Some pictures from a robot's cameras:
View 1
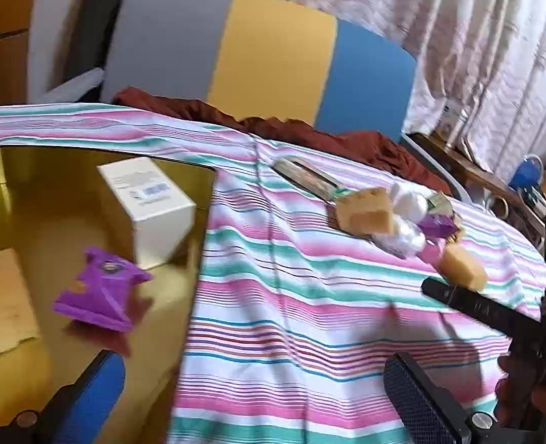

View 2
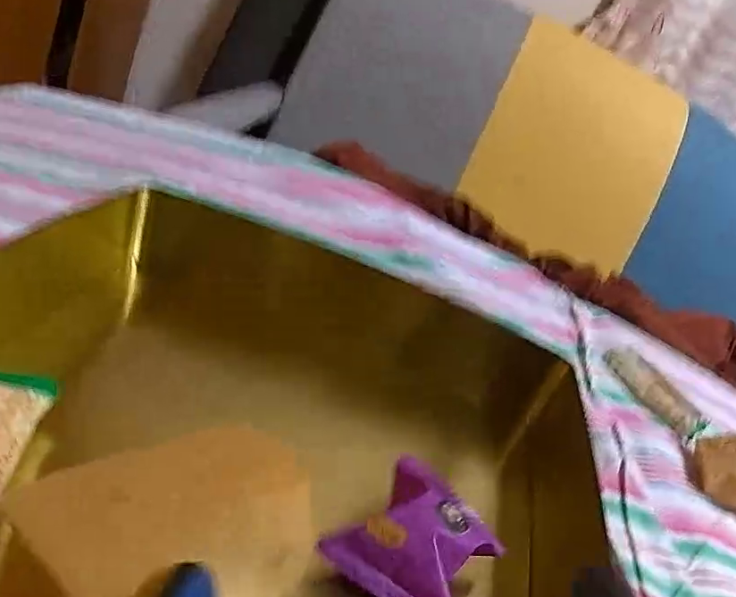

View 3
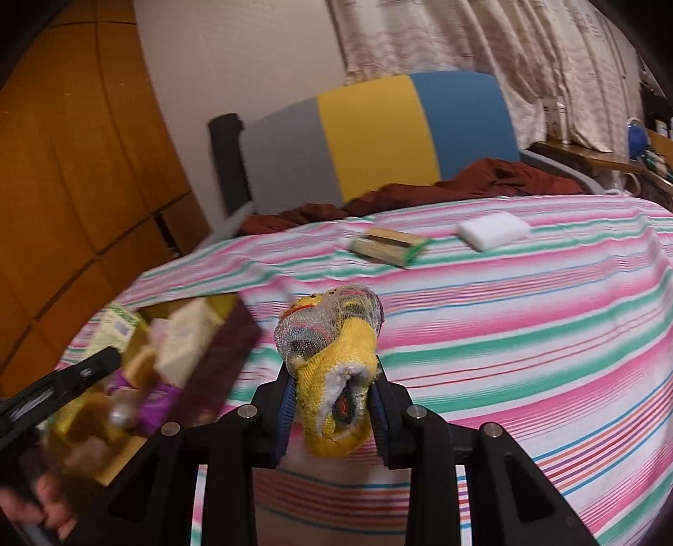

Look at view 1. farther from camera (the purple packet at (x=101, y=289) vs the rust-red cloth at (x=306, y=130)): the rust-red cloth
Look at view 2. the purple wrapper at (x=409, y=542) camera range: 0.17 m
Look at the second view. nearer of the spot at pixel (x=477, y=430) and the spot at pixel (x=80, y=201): the spot at pixel (x=477, y=430)
